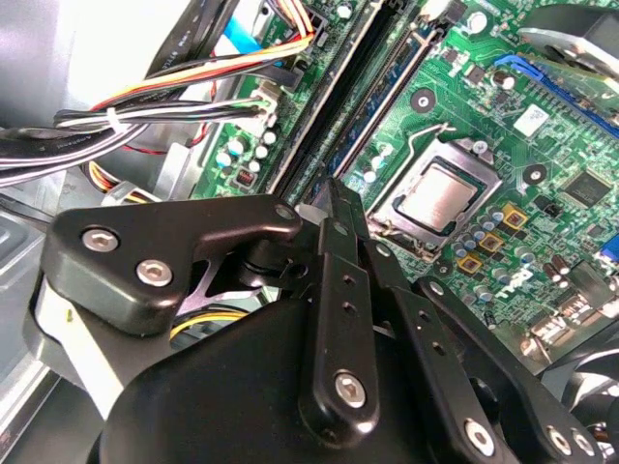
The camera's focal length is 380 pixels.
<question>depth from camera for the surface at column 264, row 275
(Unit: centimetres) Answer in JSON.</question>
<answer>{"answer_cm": 11.3}</answer>
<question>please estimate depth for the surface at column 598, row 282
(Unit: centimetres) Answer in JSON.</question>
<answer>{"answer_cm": 22.4}</answer>
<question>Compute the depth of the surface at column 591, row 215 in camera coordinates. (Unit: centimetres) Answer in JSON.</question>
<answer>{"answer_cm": 21.3}</answer>
